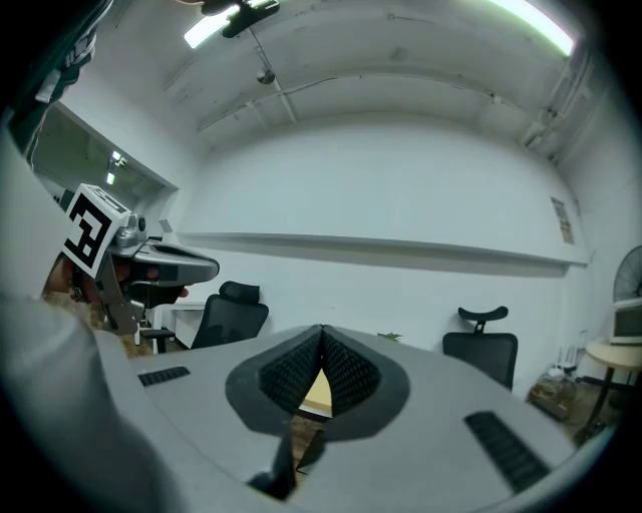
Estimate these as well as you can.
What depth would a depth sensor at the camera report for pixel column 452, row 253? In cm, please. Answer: 90.8
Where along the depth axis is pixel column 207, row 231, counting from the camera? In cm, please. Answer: 130.6
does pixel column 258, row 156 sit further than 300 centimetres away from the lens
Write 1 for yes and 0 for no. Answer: 0
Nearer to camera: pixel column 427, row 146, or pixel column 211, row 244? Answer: pixel column 427, row 146
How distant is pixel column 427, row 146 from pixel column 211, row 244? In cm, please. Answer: 234.4
